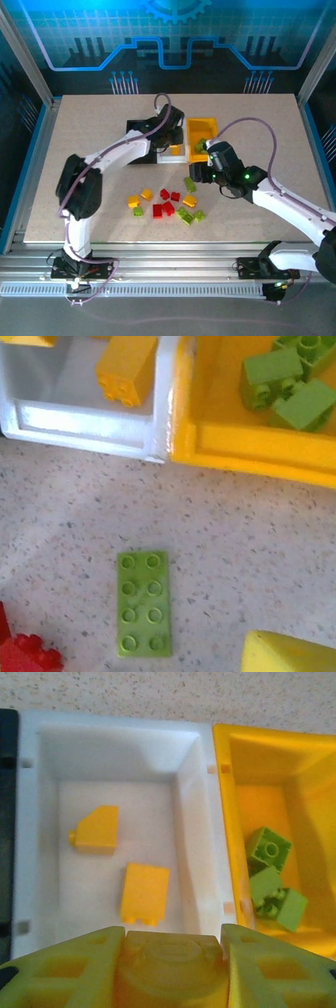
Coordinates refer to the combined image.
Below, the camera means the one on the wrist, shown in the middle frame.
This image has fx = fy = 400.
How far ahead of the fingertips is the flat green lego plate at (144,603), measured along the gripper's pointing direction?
12.2 centimeters
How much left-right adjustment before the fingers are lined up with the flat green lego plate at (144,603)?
1.7 centimeters to the right
